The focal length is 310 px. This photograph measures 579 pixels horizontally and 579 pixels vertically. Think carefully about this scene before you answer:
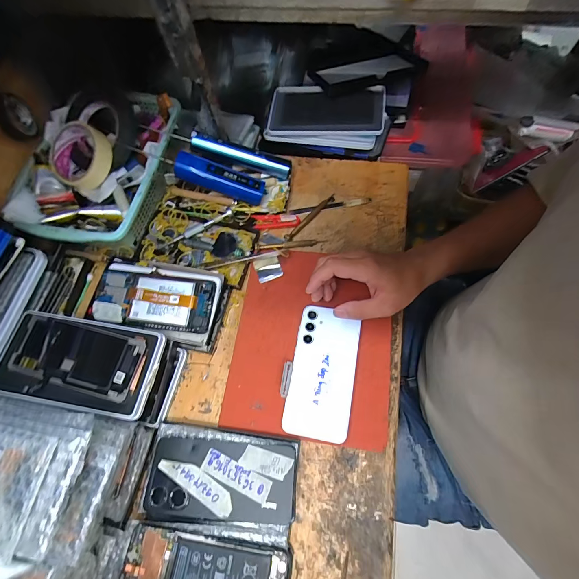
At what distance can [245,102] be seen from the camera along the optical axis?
2.393 ft

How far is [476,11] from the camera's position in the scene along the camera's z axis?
0.978 ft

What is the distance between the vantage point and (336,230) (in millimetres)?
463

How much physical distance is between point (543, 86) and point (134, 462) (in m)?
0.918

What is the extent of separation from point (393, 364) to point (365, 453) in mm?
109

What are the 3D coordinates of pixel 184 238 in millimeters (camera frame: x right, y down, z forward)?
(-154, -74, 456)

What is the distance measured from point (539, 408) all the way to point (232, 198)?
442mm

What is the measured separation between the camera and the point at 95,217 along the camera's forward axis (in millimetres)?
442

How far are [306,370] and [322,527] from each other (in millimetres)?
167

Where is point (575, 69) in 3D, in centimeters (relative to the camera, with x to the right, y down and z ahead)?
(52.8, -40.3, 57.0)

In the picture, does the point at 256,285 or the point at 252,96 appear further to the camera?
the point at 252,96

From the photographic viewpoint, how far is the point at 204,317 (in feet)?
1.297

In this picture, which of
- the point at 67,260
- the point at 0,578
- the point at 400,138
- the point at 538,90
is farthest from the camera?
the point at 538,90

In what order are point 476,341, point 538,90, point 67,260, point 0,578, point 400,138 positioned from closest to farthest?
1. point 0,578
2. point 476,341
3. point 67,260
4. point 400,138
5. point 538,90

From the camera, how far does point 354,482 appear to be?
335mm

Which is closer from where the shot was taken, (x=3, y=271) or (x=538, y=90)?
(x=3, y=271)

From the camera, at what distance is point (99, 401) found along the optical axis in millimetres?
338

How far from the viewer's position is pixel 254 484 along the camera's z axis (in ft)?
1.054

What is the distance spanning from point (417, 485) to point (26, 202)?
672mm

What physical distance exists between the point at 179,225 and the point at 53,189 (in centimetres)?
17.8

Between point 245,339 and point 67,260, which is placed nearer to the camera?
point 245,339

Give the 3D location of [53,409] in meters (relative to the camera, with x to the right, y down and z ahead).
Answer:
(-0.259, 0.133, 0.335)

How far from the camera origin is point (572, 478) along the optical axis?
217 millimetres
